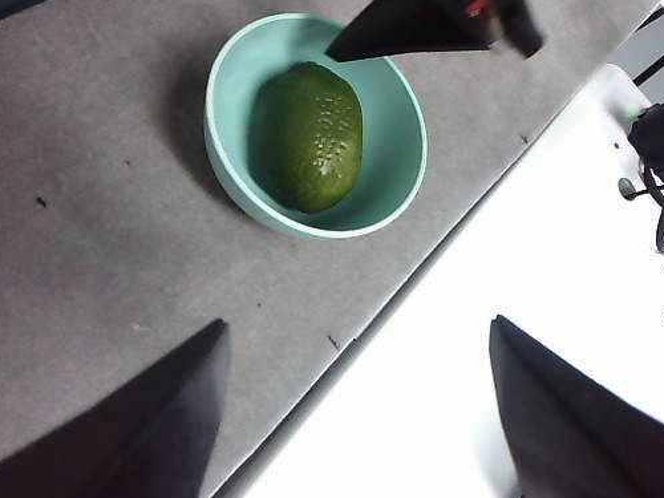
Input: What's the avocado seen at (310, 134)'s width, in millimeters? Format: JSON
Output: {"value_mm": 50}
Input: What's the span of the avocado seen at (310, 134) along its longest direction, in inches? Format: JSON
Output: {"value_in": 3}
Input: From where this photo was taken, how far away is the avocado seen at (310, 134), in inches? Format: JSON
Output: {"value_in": 12}
